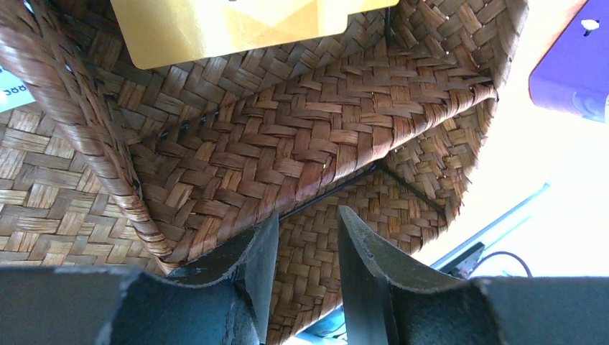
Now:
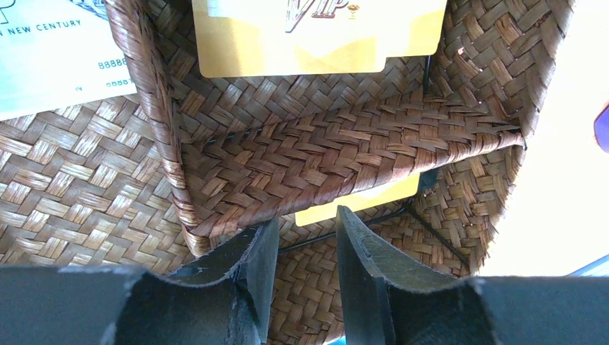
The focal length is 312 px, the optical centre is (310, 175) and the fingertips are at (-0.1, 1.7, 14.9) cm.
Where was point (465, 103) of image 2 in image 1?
[432, 54]
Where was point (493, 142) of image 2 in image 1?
[467, 99]
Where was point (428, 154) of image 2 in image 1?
[405, 122]
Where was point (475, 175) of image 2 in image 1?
[446, 129]
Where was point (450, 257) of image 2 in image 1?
[427, 210]
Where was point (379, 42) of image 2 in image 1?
out of view
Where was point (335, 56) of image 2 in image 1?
[291, 21]
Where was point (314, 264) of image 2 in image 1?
[296, 238]
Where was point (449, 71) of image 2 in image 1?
[413, 20]
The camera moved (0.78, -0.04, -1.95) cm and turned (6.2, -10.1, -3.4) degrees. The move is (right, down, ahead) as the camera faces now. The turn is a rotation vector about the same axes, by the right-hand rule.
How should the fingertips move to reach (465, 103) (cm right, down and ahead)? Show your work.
Match in image 1: (432, 54)
Lens distortion: small
Corrected for the turn = (432, 54) rotated by (-6.2, 10.1, 3.4) degrees = (502, 92)
Disparity in x = 502 - 465 = 37 px
Pixels from centre = 502 - 310 = 192 px
Depth = (focal length * move right - pixels from centre * move ahead) / disparity = (312 * 0.78 - 192 * (-1.95)) / 37 = (243.36 - (-374.4)) / 37 = 617.76 / 37 = 16.7 cm
Right of the camera = (x - centre x) * depth / focal length = (465 - 310) * 16.7 / 312 = 8.3 cm
Down from the camera = (y - centre y) * depth / focal length = (103 - 175) * 16.7 / 312 = -3.9 cm
From the fingertips = (right, down, depth) - fingertips = (8.3, -3.9, 16.7) - (-0.1, 1.7, 14.9) = (8.4, -5.6, 1.8) cm
Between the fingers? no
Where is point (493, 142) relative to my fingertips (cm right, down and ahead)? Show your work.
Match in image 1: (467, 99)
Lens distortion: small
Corrected for the turn = (467, 99) rotated by (-6.2, 10.1, 3.4) degrees = (543, 139)
Disparity in x = 543 - 493 = 50 px
Pixels from centre = 543 - 310 = 233 px
Depth = (focal length * move right - pixels from centre * move ahead) / disparity = (312 * 0.78 - 233 * (-1.95)) / 50 = (243.36 - (-454.35)) / 50 = 697.71 / 50 = 14.0 cm
Right of the camera = (x - centre x) * depth / focal length = (493 - 310) * 14.0 / 312 = 8.2 cm
Down from the camera = (y - centre y) * depth / focal length = (142 - 175) * 14.0 / 312 = -1.5 cm
From the fingertips = (right, down, depth) - fingertips = (8.2, -1.5, 14.0) - (-0.1, 1.7, 14.9) = (8.3, -3.2, -0.9) cm
Between the fingers? no
